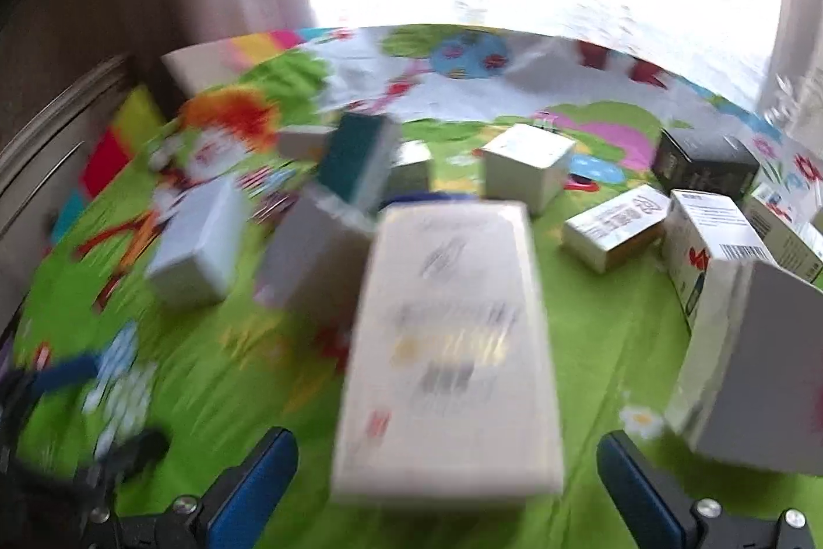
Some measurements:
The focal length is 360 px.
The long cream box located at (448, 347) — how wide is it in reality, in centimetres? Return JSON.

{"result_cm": 5.3}

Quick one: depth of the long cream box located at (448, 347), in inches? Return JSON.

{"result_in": 3.6}

